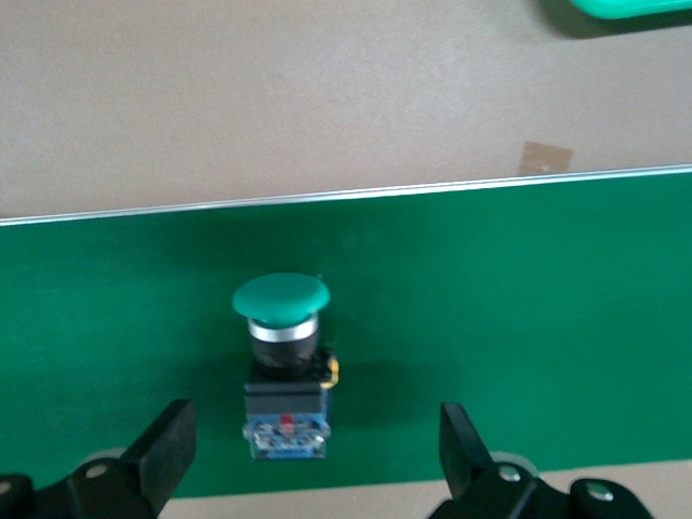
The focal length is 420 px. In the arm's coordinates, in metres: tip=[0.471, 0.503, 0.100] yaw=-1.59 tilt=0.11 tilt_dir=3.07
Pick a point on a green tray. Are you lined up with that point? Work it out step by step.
Green tray: pixel (532, 303)
Where the gripper would land: (322, 397)
Error right in the image ≈ 0.095 m
Error up in the image ≈ 0.033 m
Image right, in the arm's axes = (cos(yaw), sin(yaw)) = (cos(-1.59), sin(-1.59)) = (-0.019, -1.000)
Image up, in the arm's axes = (-sin(yaw), cos(yaw)) = (1.000, -0.019)
Move = error right × image right + error up × image up = 0.095 × (-0.019, -1.000) + 0.033 × (1.000, -0.019) = (0.031, -0.096) m
New position = tip + move = (0.471, 0.503) + (0.031, -0.096) = (0.502, 0.407) m
Length of the move = √(0.031² + (-0.096)²) = 0.101 m
Lined up (within 0.02 m)? 0.101 ≥ 0.02, so no
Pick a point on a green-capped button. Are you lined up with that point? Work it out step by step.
Green-capped button: pixel (277, 300)
Where the gripper would land: (322, 397)
Error right in the image ≈ -0.019 m
Error up in the image ≈ 0.041 m
Image right, in the arm's axes = (cos(yaw), sin(yaw)) = (cos(-1.59), sin(-1.59)) = (-0.019, -1.000)
Image up, in the arm's axes = (-sin(yaw), cos(yaw)) = (1.000, -0.019)
Move = error right × image right + error up × image up = -0.019 × (-0.019, -1.000) + 0.041 × (1.000, -0.019) = (0.041, 0.018) m
New position = tip + move = (0.471, 0.503) + (0.041, 0.018) = (0.512, 0.521) m
Length of the move = √(0.041² + 0.018²) = 0.045 m
Lined up (within 0.02 m)? 0.045 ≥ 0.02, so no
